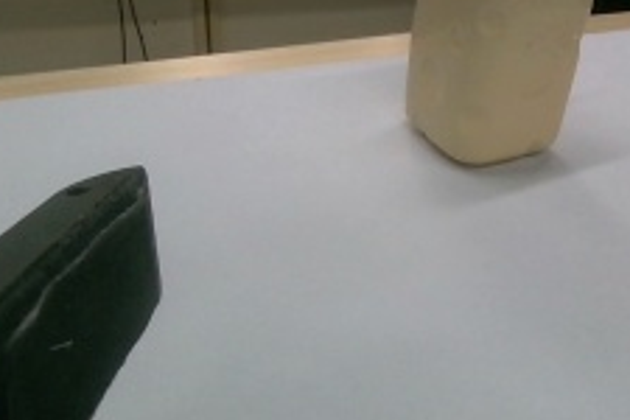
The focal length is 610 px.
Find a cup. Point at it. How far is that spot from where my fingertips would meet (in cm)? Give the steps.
Where the fingertips would meet: pixel (425, 191), depth ≈ 11.4 cm
Cup: pixel (497, 35), depth ≈ 31.7 cm
Ahead = object depth − fingertip depth = 31.7 − 11.4 = 20.3 cm
Right of the fingertips ≈ 5.5 cm
Down from the fingertips ≈ -6.8 cm
Total distance = √(ahead² + right² + down²) = √(20.3² + 5.5² + (-6.8)²) = 22.1 cm
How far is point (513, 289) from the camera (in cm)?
27.5
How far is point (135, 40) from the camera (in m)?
1.456
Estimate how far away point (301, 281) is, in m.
0.270
